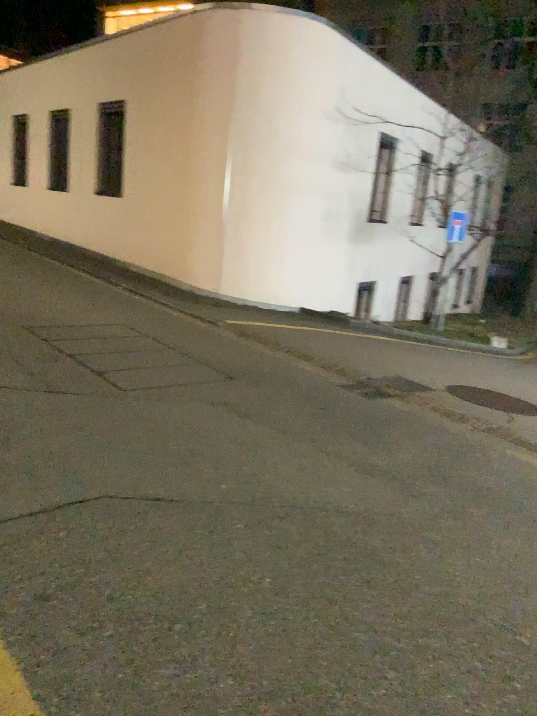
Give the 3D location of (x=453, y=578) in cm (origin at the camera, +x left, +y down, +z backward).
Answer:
(-90, 111, -288)

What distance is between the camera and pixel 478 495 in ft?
12.6

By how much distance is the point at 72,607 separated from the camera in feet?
7.59

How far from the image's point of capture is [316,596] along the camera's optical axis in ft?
8.52

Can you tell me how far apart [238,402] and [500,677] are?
301 cm

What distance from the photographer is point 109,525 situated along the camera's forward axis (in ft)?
9.48

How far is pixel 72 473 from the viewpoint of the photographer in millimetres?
3361

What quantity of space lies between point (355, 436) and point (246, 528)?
5.71 feet

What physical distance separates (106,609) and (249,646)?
57 cm

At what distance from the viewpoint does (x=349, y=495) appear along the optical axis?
3.61m

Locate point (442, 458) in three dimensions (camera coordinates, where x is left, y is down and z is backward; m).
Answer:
(-1.29, 0.80, -4.38)

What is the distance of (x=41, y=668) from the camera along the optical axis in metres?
2.01

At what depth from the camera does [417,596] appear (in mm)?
2701

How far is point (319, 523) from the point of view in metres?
3.23

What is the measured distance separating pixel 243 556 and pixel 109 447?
135 cm

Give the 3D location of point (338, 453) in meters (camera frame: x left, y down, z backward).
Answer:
(-0.50, 0.73, -4.22)

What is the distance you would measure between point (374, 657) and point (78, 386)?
128 inches

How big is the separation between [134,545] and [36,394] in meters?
2.08
